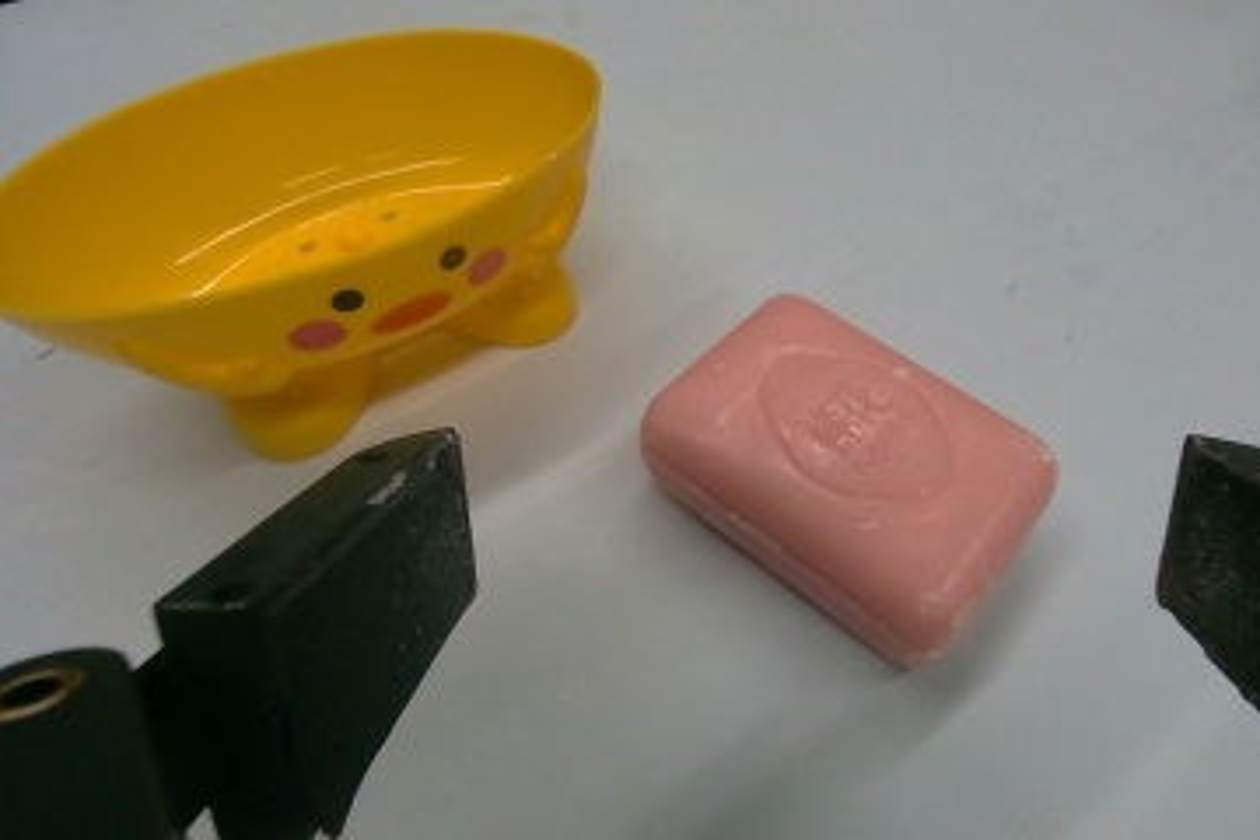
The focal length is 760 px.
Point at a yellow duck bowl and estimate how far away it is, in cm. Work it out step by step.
Location: (320, 204)
Opposite edges: (260, 61), (360, 411)
Apparent size = sqrt((360 - 260)^2 + (411 - 61)^2) = 364 px
Real size: about 8.2 cm
Depth = focal length * real size / apparent size = 760 * 8.2 / 364 = 17.1 cm
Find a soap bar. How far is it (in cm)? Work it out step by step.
Location: (834, 456)
Opposite edges: (705, 355), (999, 576)
Apparent size = sqrt((999 - 705)^2 + (576 - 355)^2) = 368 px
Real size: about 7.4 cm
Depth = focal length * real size / apparent size = 760 * 7.4 / 368 = 15.3 cm
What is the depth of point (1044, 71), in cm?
29.1
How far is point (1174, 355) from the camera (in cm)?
20.9
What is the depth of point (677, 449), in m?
0.156
